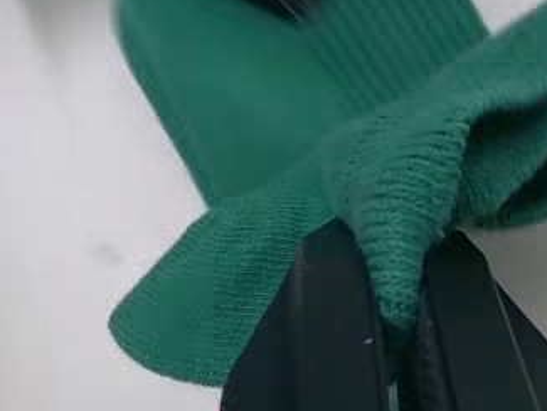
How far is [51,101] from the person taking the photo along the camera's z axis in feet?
0.720

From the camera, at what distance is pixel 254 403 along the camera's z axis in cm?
6.5

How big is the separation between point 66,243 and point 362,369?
15.4cm

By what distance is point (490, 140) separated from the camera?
0.084 m

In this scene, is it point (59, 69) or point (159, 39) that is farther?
point (59, 69)

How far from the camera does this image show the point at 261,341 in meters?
0.069

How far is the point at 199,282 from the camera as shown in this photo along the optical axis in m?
0.121

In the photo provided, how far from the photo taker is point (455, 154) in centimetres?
7.6

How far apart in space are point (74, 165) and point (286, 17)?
82 mm

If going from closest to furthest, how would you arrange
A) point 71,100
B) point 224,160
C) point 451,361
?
point 451,361, point 224,160, point 71,100

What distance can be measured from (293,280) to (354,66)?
10.7cm

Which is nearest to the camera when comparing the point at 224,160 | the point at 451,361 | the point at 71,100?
the point at 451,361

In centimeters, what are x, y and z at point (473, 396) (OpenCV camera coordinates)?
(1.9, 1.8, 6.1)

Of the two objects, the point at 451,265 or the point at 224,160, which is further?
the point at 224,160

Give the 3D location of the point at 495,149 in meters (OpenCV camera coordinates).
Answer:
(0.029, -0.007, 0.084)

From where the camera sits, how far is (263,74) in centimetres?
17.1

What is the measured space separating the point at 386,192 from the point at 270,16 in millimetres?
114

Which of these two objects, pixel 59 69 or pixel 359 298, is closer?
pixel 359 298

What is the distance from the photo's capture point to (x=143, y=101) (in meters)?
0.212

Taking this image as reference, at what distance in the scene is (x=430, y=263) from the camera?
0.074 metres

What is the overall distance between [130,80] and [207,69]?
0.173 feet

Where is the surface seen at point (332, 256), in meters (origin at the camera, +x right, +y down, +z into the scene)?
(0.007, 0.006, 0.076)
